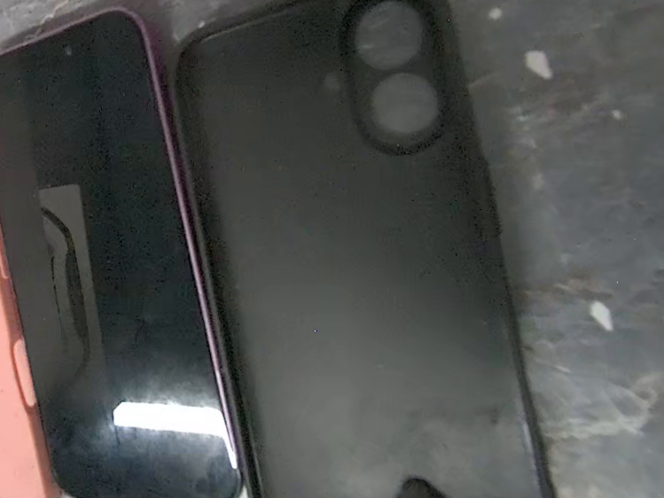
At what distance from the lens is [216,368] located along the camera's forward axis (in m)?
0.186

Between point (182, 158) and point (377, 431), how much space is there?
3.52 inches

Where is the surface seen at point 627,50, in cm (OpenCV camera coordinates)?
(6.2, -4.3, 16.2)

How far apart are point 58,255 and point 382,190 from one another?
0.345ft

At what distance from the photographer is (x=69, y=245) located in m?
0.188

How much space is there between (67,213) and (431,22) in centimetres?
12.0

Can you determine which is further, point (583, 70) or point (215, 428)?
point (215, 428)

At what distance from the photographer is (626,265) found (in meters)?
0.170

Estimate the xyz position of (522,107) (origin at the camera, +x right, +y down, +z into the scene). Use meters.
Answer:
(0.043, -0.033, 0.167)

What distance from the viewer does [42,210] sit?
7.30 inches

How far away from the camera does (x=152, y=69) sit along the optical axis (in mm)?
168

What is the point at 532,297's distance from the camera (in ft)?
0.572

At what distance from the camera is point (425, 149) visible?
17.1 cm

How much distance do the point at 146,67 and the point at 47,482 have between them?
142 mm

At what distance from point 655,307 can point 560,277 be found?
18mm

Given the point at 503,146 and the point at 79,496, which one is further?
the point at 79,496

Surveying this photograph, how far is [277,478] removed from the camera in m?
0.193

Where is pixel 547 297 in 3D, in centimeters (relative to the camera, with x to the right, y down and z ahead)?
(4.7, 0.9, 17.4)

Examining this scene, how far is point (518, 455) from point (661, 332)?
42 millimetres

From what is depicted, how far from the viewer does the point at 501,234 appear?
0.566ft
